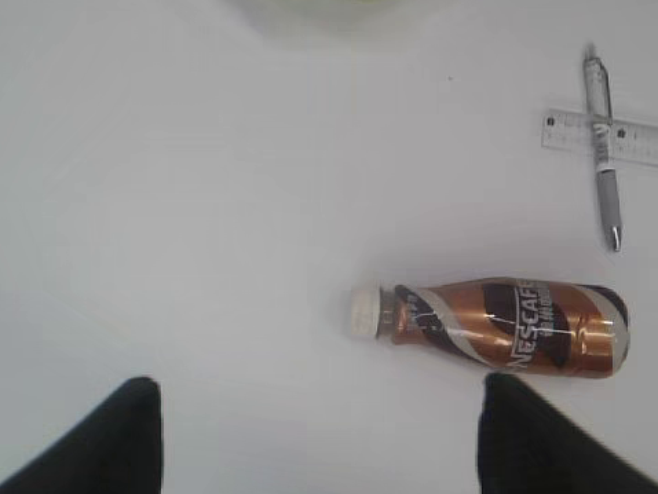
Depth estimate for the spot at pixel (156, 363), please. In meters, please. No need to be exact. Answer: 0.43 m
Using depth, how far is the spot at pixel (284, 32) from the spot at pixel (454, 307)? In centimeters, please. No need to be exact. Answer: 23 cm
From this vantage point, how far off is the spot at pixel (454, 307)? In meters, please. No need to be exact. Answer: 0.41 m
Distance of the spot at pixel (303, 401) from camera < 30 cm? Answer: no
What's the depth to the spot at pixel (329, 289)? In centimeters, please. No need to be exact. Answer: 45 cm
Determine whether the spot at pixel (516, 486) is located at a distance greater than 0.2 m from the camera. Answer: no
